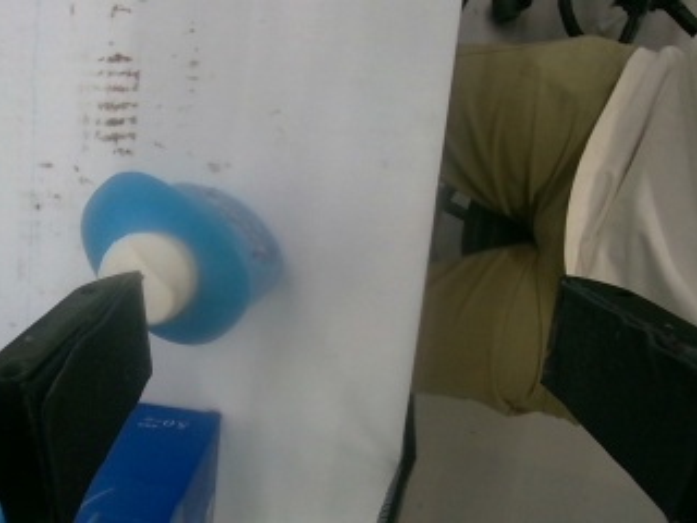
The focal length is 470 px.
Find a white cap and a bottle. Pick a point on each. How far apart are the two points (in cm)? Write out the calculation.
White cap: pixel (149, 253), depth ≈ 16.0 cm
Bottle: pixel (177, 234), depth ≈ 17.5 cm
Offset across the image ≈ 0.9 cm
Depth offset = 17.5 − 16.0 = 1.5 cm
Total distance = √(offset across the image² + depth offset²) = √(0.9² + 1.5²) = 1.7 cm
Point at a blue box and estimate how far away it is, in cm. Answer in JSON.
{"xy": [153, 487], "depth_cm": 26.4}
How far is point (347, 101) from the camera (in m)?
0.34
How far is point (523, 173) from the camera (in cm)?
47.8
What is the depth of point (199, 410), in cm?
36.4
